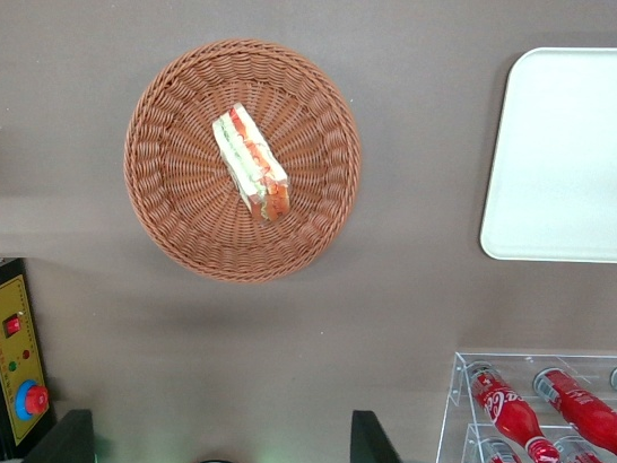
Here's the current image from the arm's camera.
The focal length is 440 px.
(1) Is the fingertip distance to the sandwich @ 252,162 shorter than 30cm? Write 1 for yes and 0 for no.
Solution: 0
